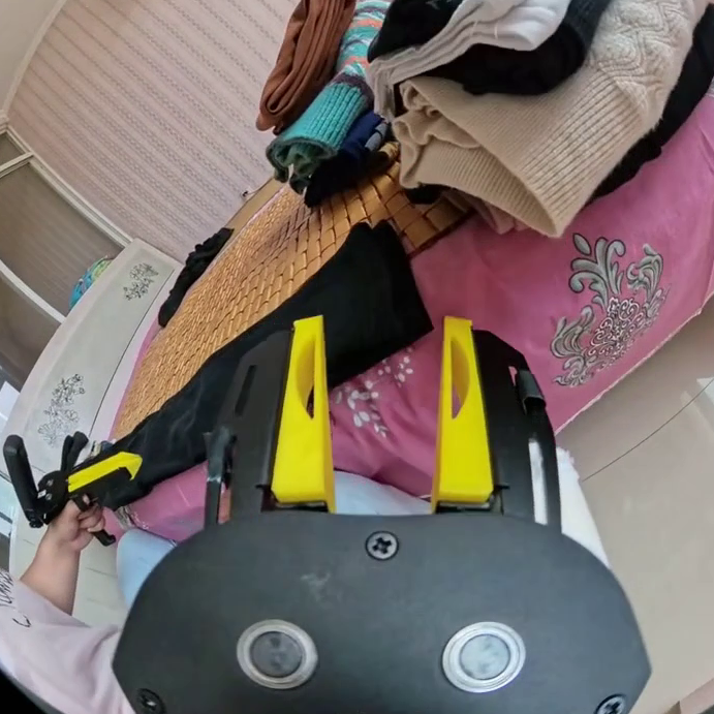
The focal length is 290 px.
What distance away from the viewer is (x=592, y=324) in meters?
0.155

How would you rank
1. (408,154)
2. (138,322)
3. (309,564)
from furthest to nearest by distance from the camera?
(138,322)
(408,154)
(309,564)

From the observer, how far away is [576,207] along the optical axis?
87 mm

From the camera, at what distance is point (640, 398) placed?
1.259ft

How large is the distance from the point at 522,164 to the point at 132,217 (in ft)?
8.304

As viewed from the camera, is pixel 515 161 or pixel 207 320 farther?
pixel 207 320

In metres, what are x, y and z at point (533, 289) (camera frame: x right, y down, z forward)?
(0.106, -0.038, 0.150)

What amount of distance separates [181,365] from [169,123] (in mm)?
1825

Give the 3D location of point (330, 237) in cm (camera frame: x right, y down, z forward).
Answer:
(-3.5, -14.5, 33.3)

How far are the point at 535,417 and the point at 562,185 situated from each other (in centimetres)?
9.1

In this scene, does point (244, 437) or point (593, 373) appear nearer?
point (244, 437)

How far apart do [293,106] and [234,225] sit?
4.275 feet

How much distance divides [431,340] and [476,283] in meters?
0.046

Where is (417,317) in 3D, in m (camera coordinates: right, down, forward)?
(0.038, -0.024, 0.177)

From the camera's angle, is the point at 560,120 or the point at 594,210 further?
the point at 594,210

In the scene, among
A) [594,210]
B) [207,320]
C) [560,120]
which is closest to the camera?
[560,120]

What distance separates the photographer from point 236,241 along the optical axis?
94.4cm

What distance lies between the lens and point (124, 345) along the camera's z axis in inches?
55.55

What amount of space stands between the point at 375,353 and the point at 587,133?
0.548 feet

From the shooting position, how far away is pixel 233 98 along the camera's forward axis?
124.1 centimetres

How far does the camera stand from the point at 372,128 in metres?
0.302

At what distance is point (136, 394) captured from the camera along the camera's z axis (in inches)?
38.72

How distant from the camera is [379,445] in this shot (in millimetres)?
203
